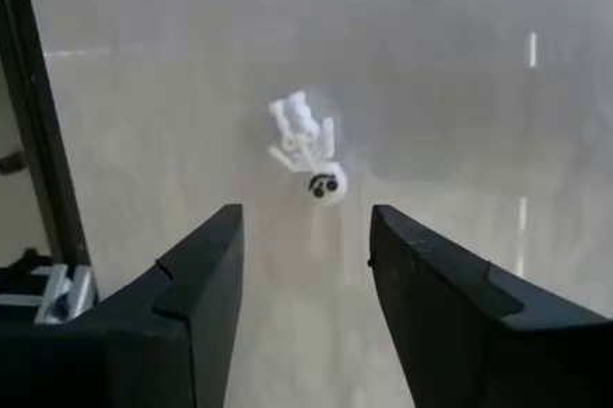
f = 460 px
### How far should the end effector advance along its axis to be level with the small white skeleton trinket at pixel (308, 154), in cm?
3.7 cm.

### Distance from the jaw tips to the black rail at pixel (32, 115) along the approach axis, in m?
0.062 m.

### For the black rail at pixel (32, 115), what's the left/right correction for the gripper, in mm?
97 mm left.

